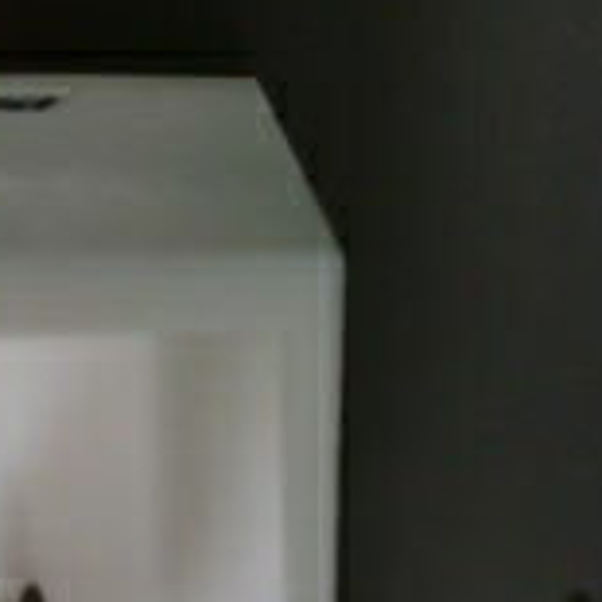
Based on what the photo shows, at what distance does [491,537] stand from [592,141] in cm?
7.6

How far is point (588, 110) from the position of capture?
18.8 centimetres

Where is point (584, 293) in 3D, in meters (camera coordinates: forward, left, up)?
(0.197, -0.088, 0.001)

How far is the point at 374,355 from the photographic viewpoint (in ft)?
0.623

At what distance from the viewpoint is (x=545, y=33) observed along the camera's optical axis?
183mm

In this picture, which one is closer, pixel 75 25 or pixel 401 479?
pixel 75 25

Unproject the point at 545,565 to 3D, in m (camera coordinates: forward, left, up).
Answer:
(0.209, -0.081, -0.049)

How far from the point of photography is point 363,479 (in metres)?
0.196

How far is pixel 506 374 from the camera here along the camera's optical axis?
197 millimetres

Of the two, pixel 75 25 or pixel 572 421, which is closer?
pixel 75 25

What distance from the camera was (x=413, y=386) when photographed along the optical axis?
19.3 centimetres

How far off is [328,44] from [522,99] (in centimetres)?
5.8

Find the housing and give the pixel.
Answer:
(75,401)

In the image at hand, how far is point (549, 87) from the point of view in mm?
186

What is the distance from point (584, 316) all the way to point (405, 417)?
0.058 metres

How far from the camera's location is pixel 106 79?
6.45 inches

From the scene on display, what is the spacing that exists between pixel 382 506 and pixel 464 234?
0.054 metres
